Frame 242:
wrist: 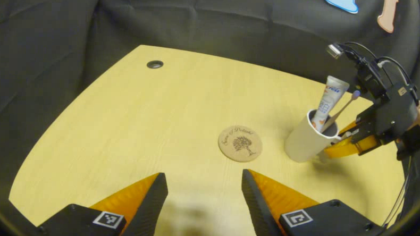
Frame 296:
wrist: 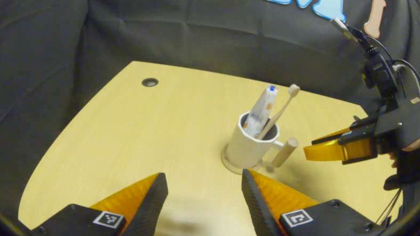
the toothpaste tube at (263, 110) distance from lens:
10.8 inches
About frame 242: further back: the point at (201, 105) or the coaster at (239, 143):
The point at (201, 105)
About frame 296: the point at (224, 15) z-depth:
21.7 inches
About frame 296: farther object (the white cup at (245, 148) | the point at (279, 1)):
The point at (279, 1)
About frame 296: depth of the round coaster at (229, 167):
14.5 inches
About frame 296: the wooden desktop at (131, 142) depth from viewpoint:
14.9 inches
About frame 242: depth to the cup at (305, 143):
12.4 inches
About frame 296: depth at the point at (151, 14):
22.2 inches
